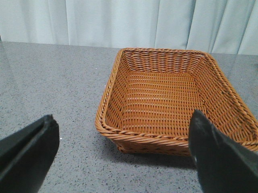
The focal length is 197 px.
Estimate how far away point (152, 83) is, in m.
0.50
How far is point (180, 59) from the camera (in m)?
0.54
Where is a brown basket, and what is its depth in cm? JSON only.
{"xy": [169, 100], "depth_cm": 44.0}
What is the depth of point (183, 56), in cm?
53.7
